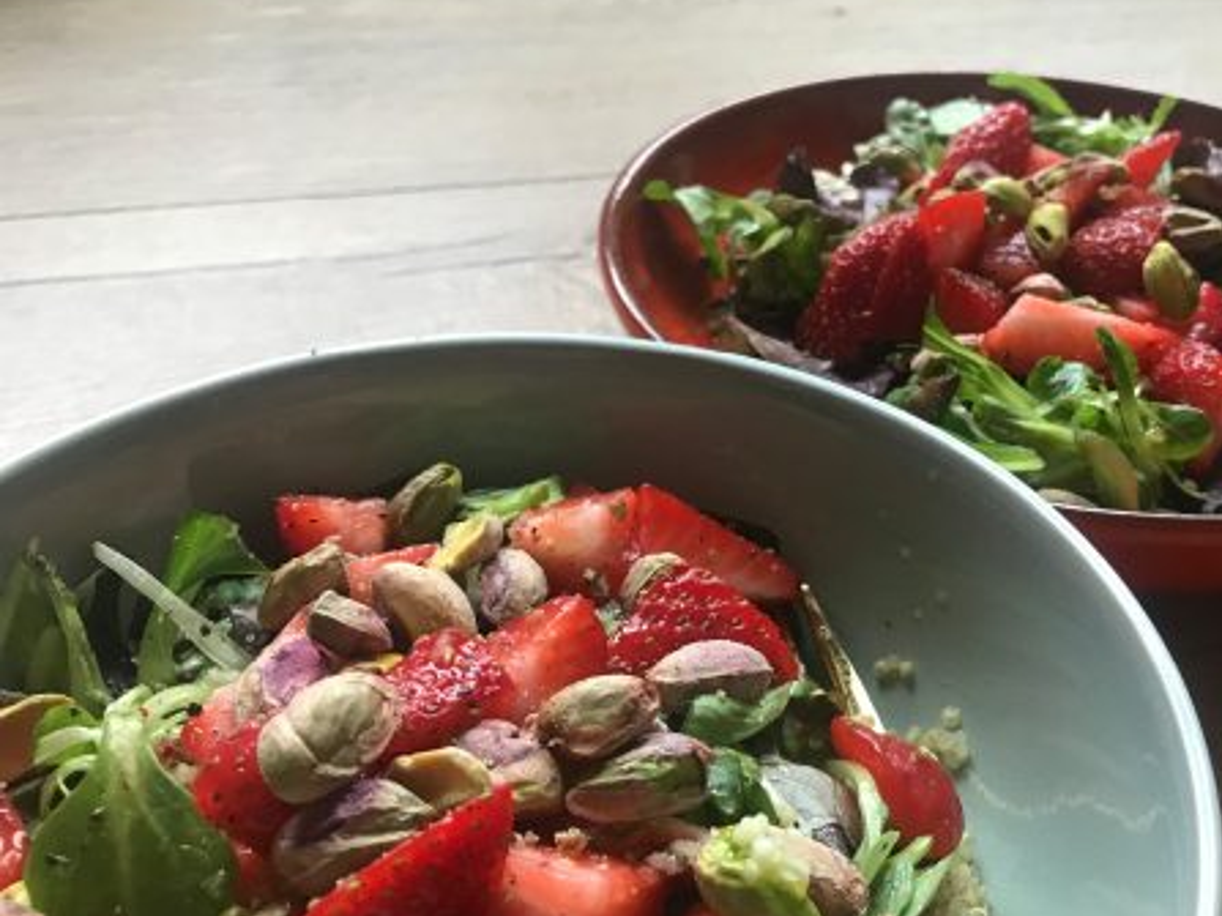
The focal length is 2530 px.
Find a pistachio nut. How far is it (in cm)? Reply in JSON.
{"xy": [345, 832], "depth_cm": 31.9}
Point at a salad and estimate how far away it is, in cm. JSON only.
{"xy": [1062, 304], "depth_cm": 46.6}
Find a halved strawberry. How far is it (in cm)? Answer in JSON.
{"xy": [422, 890], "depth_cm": 31.0}
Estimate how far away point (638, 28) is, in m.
0.646
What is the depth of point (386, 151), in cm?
56.5
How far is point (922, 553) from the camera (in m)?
0.384
